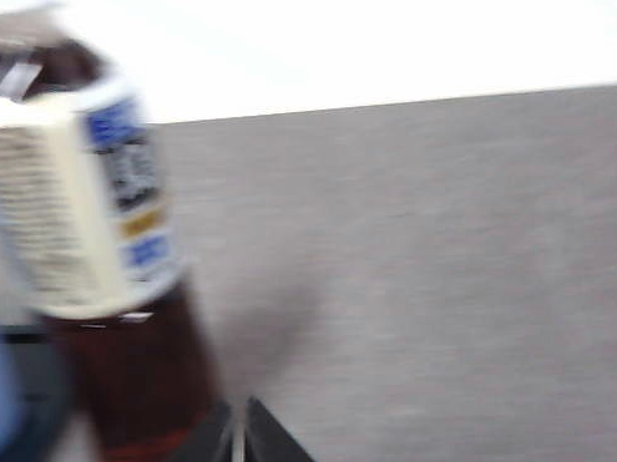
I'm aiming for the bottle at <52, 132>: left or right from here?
I'd say left.
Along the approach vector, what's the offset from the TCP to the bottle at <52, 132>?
6 cm.
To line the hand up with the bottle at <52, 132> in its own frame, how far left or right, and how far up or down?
Move the gripper 5 cm left and 5 cm up.
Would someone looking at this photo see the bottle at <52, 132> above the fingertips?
Yes.
